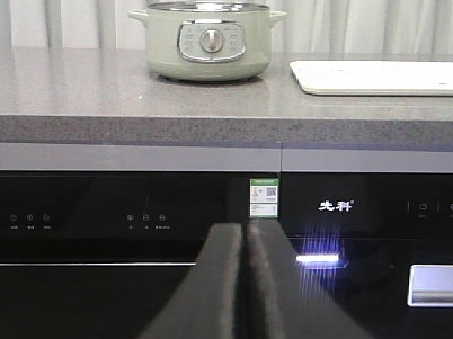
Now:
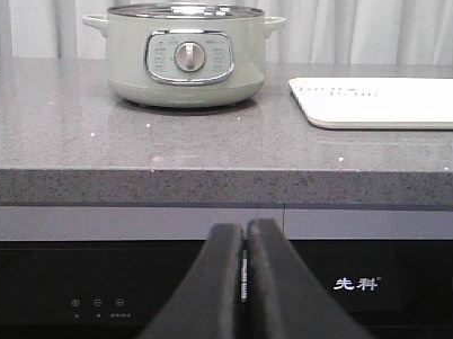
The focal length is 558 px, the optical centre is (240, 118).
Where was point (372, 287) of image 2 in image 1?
[347, 209]
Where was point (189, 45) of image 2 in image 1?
[211, 32]
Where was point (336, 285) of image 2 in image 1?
[320, 206]
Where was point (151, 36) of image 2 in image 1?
[182, 25]
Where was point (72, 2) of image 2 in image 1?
[111, 1]
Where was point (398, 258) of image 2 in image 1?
[366, 186]
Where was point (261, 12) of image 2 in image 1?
[267, 7]
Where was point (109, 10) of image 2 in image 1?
[149, 6]
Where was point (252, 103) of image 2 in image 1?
[260, 79]
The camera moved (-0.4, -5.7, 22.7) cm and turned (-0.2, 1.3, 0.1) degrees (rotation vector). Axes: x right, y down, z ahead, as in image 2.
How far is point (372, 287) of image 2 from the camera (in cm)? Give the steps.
In image 1: (347, 209)
Lens distortion: small
With the camera's turn undone = (347, 209) rotated by (0.2, -1.3, -0.1) degrees = (334, 206)
Parallax in y = 206 - 287 = -81 px
Pixels from centre = 206 - 118 = 88 px
Depth = (focal length * move down - pixels from centre * move ahead) / parallax = (558 * (-5.7) - 88 * 22.7) / (-81) = (-3180.6 - 1997.6) / (-81) = -5178.2 / (-81) = 63.9 cm
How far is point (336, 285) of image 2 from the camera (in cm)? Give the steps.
In image 1: (320, 206)
Lens distortion: small
With the camera's turn undone = (320, 206) rotated by (0.2, -1.3, -0.1) degrees = (307, 204)
Parallax in y = 204 - 285 = -81 px
Pixels from centre = 204 - 118 = 86 px
Depth = (focal length * move down - pixels from centre * move ahead) / parallax = (558 * (-5.7) - 86 * 22.7) / (-81) = (-3180.6 - 1952.2) / (-81) = -5132.8 / (-81) = 63.4 cm
